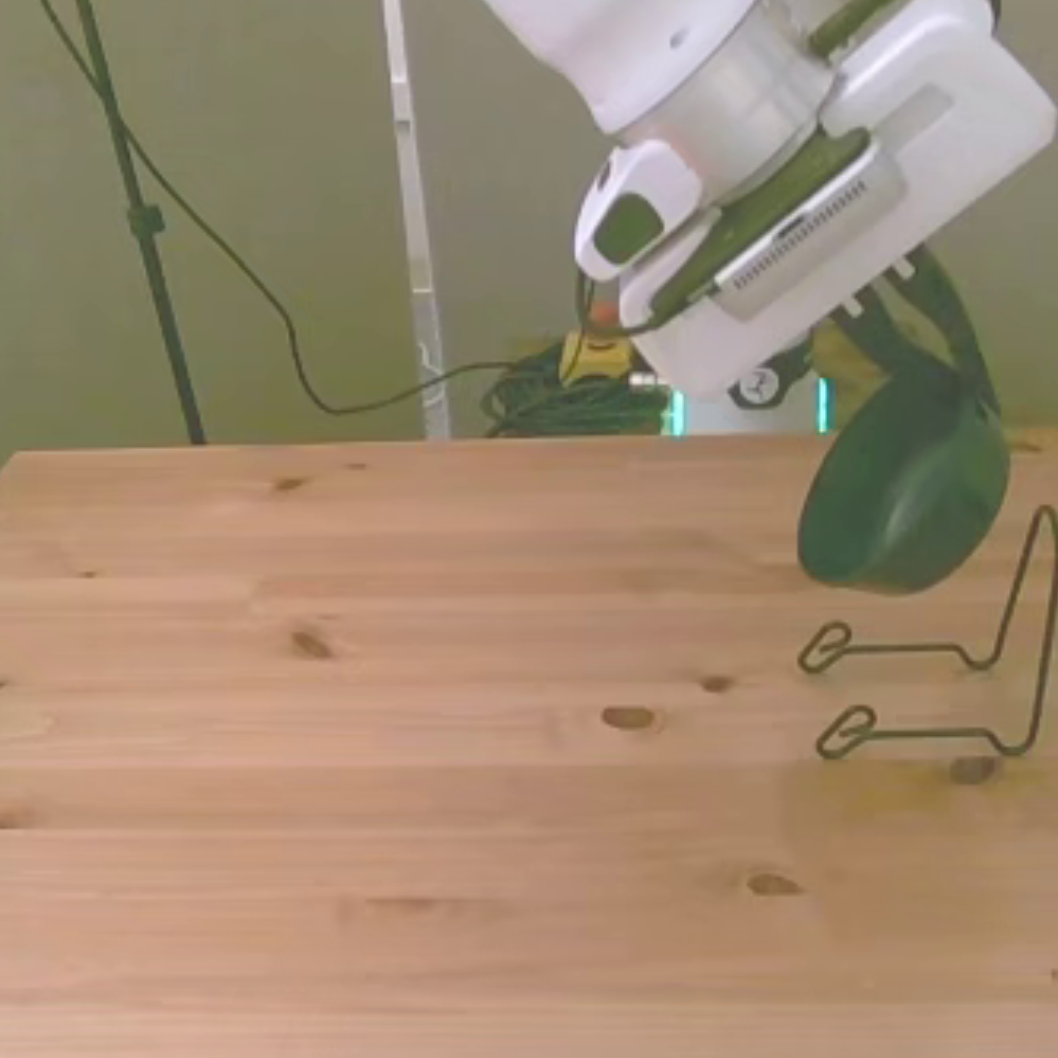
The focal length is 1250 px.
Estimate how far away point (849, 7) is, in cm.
49.4
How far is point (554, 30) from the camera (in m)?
0.477
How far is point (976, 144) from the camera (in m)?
0.506
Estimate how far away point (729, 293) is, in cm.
55.2
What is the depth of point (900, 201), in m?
0.522
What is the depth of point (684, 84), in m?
0.477
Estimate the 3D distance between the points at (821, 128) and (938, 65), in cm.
5.0
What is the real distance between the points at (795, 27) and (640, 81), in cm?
6.7
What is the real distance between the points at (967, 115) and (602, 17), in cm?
15.2
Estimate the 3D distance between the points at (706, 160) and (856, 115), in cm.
6.5
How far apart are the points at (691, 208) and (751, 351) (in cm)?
8.2
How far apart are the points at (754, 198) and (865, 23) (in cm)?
7.9
